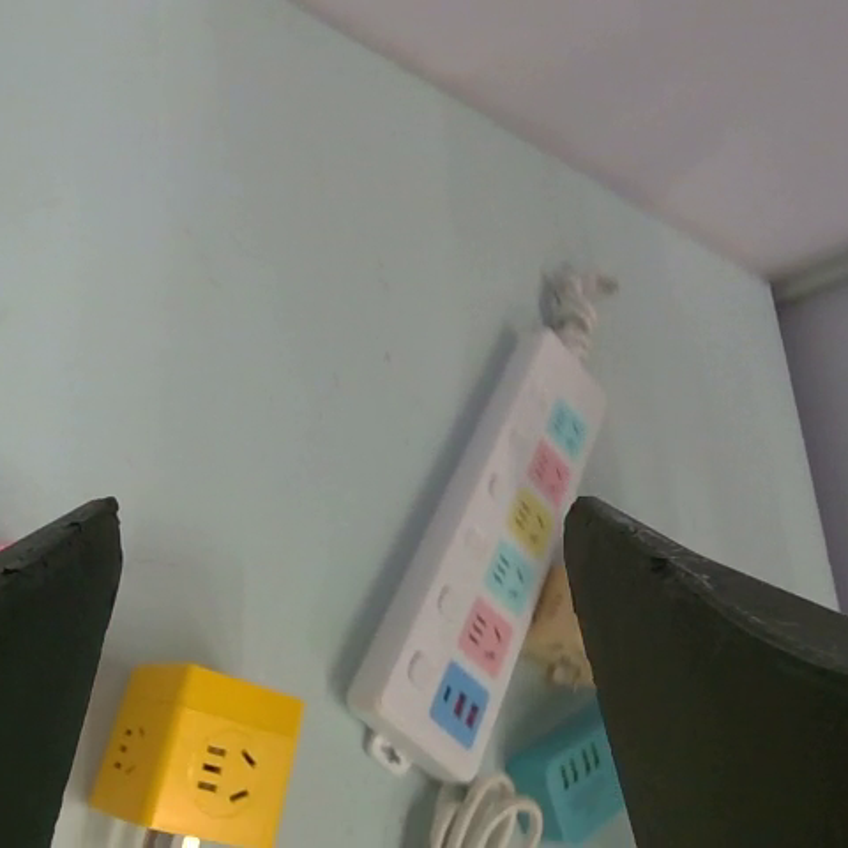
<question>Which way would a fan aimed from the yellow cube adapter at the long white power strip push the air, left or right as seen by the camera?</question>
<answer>right</answer>
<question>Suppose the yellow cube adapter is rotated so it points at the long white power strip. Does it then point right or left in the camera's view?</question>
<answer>right</answer>
